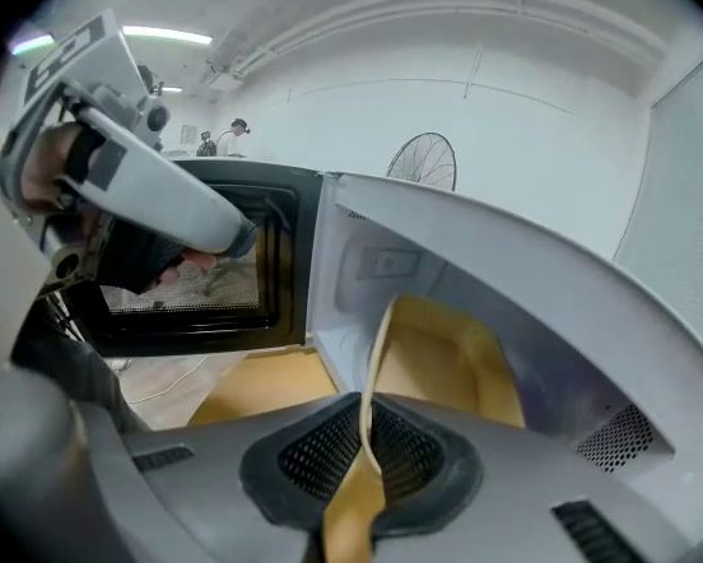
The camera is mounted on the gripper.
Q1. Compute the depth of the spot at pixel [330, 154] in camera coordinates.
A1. Its depth is about 186.9 centimetres.

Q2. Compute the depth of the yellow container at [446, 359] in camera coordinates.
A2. Its depth is about 16.0 centimetres.

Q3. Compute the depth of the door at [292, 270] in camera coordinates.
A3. Its depth is about 21.9 centimetres.

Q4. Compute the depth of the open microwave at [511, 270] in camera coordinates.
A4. Its depth is about 6.1 centimetres.

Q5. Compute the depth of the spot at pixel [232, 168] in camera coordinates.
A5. Its depth is about 14.4 centimetres.

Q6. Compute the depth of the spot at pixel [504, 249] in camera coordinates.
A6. Its depth is about 6.2 centimetres.

